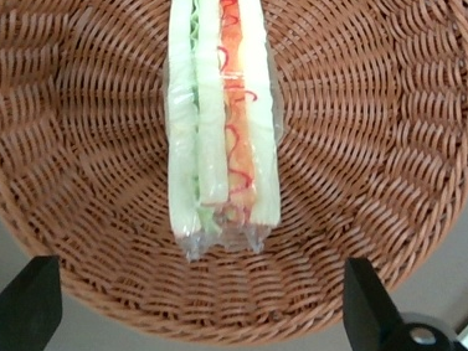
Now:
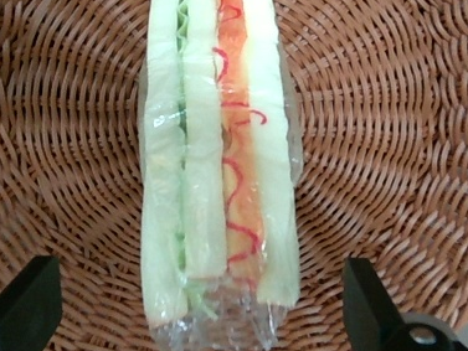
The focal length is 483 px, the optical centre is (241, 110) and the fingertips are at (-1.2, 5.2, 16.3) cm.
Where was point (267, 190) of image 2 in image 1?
[257, 145]
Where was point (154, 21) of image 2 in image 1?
[173, 28]
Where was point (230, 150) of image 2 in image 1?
[230, 119]
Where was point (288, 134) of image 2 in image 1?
[273, 107]
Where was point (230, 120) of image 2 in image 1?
[230, 98]
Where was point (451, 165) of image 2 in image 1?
[411, 139]
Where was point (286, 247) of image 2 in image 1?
[270, 183]
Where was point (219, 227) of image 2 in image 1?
[223, 170]
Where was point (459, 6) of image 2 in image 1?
[411, 12]
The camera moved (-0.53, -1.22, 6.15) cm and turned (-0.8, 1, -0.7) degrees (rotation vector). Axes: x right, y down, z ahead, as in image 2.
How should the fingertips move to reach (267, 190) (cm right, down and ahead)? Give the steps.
Same point in image 1: (257, 145)
Lens distortion: small
With the camera's turn undone = (257, 145) rotated by (0.8, -1, 0.7) degrees = (248, 138)
Parallax in y = 138 - 190 = -52 px
Pixels from centre = 138 - 110 = 28 px
Depth = (focal length × move down - pixels from centre × move ahead) / parallax = (483 × (-1.22) - 28 × 6.15) / (-52) = (-589.26 - 172.2) / (-52) = -761.46 / (-52) = 14.6 cm
Right of the camera = (x - centre x) × depth / focal length = (267 - 241) × 14.6 / 483 = 0.8 cm
Down from the camera = (y - centre y) × depth / focal length = (190 - 110) × 14.6 / 483 = 2.4 cm
Offset = (right, down, depth) - fingertips = (0.8, 2.4, 14.6) - (-1.2, 5.2, 16.3) = (2.0, -2.8, -1.7) cm
Between the fingers? no
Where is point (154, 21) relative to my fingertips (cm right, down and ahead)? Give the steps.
Same point in image 1: (173, 28)
Lens distortion: small
With the camera's turn undone = (173, 28) rotated by (0.8, -1, 0.7) degrees = (165, 20)
Parallax in x = 165 - 154 = 11 px
Pixels from centre = 165 - 241 = -76 px
Depth = (focal length × move right - pixels from centre × move ahead) / parallax = (483 × (-0.53) - (-76) × 6.15) / 11 = (-255.99 - (-467.4)) / 11 = 211.41 / 11 = 19.2 cm
Right of the camera = (x - centre x) × depth / focal length = (154 - 241) × 19.2 / 483 = -3.5 cm
Down from the camera = (y - centre y) × depth / focal length = (21 - 110) × 19.2 / 483 = -3.5 cm
Offset = (right, down, depth) - fingertips = (-3.5, -3.5, 19.2) - (-1.2, 5.2, 16.3) = (-2.3, -8.7, 2.9) cm
Between the fingers? no
